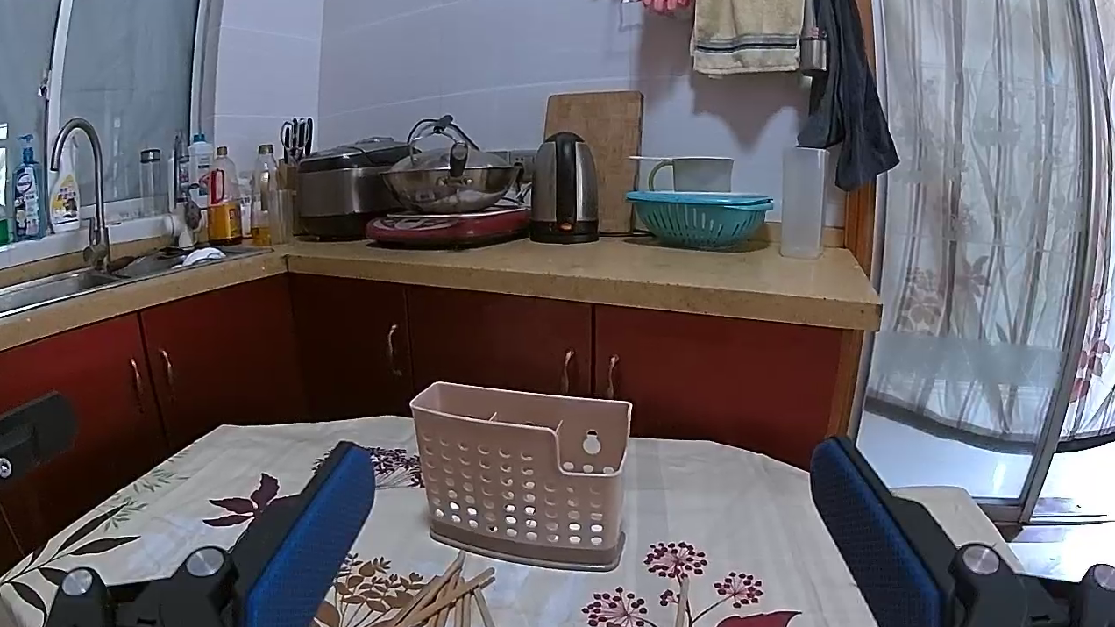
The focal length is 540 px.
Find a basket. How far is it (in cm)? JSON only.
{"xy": [707, 222], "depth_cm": 99.2}
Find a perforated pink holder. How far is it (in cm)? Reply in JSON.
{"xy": [522, 474], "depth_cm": 41.8}
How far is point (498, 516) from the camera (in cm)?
43.6
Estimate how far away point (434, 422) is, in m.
0.429
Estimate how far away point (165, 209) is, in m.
1.167
